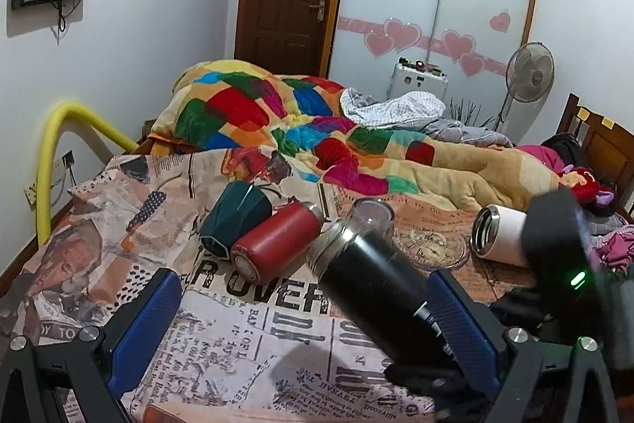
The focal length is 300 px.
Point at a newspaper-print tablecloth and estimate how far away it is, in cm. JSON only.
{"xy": [225, 340], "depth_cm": 27.1}
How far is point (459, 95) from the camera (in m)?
1.974
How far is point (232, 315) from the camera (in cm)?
29.7
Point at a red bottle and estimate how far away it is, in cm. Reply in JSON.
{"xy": [276, 241], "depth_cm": 32.8}
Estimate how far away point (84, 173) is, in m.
1.145
